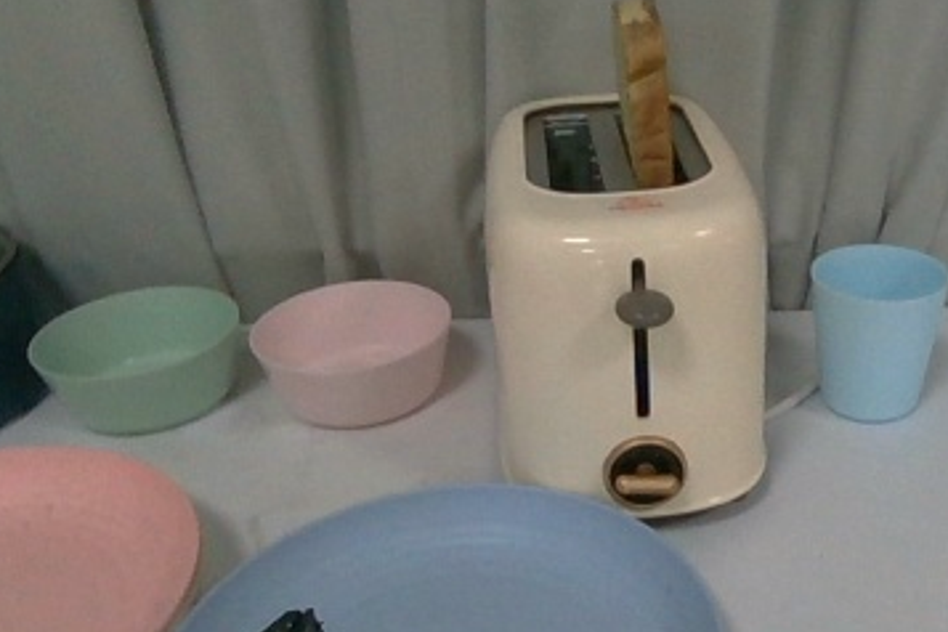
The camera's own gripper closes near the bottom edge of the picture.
- fingertips—the toaster distance? Tell me briefly.
- About 35.3 centimeters straight-line.
